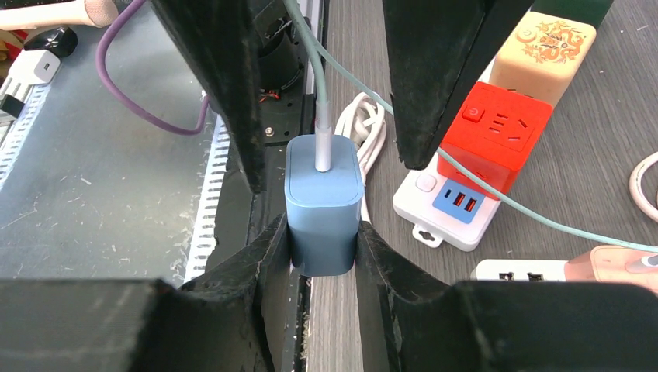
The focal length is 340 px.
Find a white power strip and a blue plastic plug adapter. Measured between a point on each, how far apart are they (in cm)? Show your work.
White power strip: at (513, 270), depth ≈ 25.0 cm
Blue plastic plug adapter: at (323, 193), depth ≈ 11.4 cm
Gap in the image plane ≈ 15.2 cm
Depth gap = 25.0 − 11.4 = 13.6 cm
Total distance = √(gap in the image plane² + depth gap²) = √(15.2² + 13.6²) = 20.4 cm
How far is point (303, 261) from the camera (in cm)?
13.0
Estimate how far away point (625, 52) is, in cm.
33.1
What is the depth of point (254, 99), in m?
0.086
